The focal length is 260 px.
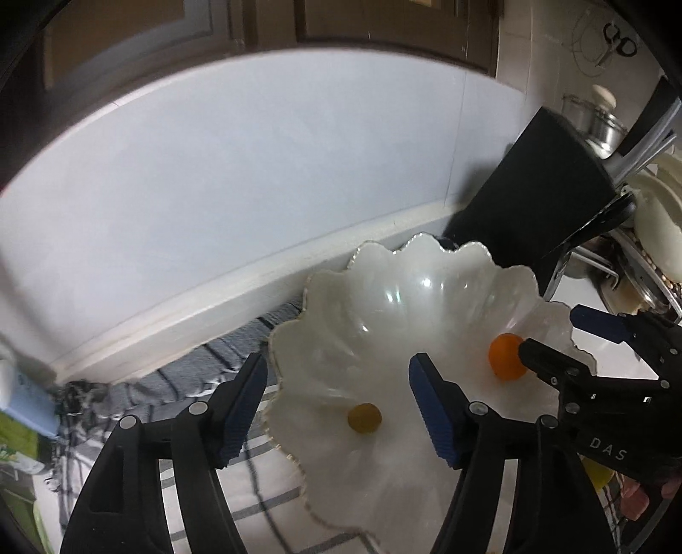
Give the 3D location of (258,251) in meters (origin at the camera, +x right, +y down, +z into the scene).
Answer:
(-0.078, -0.037, 0.247)

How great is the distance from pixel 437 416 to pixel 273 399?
113 mm

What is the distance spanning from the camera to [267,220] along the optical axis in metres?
0.228

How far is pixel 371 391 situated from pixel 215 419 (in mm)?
166

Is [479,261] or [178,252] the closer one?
[178,252]

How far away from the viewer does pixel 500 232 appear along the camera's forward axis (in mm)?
252

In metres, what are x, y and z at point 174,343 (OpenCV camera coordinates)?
(-0.171, 0.056, 0.233)

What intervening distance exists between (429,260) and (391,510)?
0.764 feet

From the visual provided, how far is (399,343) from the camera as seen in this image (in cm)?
24.5

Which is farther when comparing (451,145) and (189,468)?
(451,145)

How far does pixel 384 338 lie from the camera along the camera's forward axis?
0.815ft

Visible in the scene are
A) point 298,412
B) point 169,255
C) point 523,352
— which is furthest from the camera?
point 169,255

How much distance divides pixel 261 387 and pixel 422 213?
0.983 feet

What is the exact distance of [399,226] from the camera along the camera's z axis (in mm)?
309

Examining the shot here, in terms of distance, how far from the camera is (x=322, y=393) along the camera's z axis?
0.197 metres

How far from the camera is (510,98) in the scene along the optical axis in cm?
24.8

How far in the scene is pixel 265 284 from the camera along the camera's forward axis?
0.256 metres
